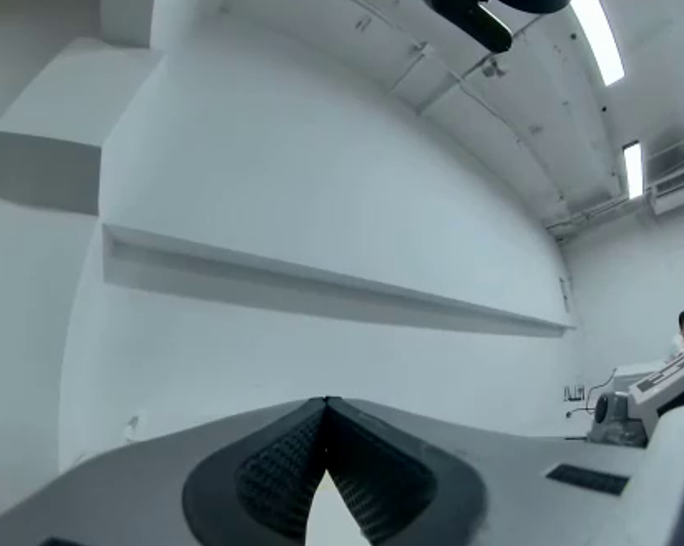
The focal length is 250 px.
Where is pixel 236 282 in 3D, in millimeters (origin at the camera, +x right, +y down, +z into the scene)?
(-374, 35, 841)

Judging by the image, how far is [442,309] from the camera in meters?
1.436

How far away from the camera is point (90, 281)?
0.490 m

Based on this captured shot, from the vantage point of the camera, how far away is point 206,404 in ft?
2.200

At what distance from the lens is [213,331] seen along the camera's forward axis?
29.61 inches

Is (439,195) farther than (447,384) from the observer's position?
Yes

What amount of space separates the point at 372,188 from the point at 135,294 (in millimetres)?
1051

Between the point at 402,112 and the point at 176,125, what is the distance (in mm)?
1500

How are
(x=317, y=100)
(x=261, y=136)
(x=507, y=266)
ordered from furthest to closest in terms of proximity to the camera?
(x=507, y=266) > (x=317, y=100) > (x=261, y=136)

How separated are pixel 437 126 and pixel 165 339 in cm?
229.6

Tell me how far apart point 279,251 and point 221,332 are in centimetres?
33.7

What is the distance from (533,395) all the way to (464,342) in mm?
1334

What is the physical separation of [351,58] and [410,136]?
0.663m

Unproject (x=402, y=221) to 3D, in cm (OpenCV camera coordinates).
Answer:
(29.4, -24.9, 119.1)

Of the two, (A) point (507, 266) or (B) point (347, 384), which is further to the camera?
(A) point (507, 266)

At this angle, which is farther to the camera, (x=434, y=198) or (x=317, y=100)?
(x=434, y=198)

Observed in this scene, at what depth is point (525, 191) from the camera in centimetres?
251.2

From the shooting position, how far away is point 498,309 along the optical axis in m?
1.518

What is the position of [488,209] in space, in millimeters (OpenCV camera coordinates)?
(1203, -516, 1892)

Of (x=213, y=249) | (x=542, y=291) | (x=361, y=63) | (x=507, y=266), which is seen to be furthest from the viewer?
(x=542, y=291)

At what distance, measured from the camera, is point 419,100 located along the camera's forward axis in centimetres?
164.9

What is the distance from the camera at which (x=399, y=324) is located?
1.212m

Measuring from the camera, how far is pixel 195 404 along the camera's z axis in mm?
652
